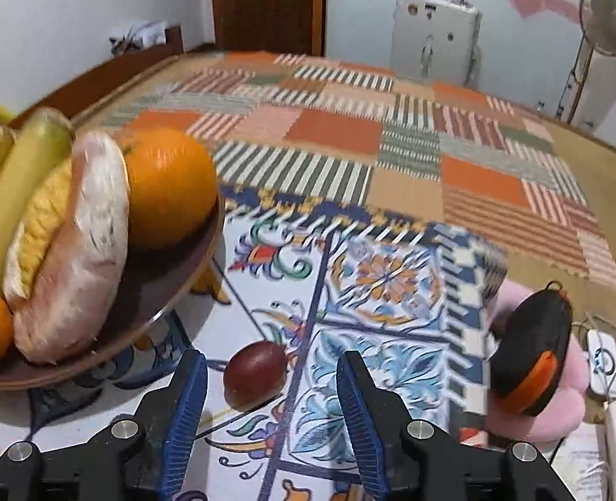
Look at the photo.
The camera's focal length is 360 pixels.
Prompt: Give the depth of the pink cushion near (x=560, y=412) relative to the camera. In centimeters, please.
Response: The camera sees the pink cushion near (x=560, y=412) at a depth of 26.0cm.

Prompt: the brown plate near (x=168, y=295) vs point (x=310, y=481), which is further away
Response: Of the pair the brown plate near (x=168, y=295) and point (x=310, y=481), the one farther out is the brown plate near (x=168, y=295).

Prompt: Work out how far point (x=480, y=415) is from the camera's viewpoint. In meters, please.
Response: From the lens, point (x=480, y=415) is about 0.131m away.

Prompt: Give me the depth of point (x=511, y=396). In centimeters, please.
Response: The range from the camera to point (x=511, y=396) is 24.1cm.

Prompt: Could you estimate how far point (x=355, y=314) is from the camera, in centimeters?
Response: Point (x=355, y=314) lies at roughly 17.0cm from the camera.

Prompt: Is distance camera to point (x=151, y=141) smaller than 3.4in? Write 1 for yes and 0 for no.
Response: 0

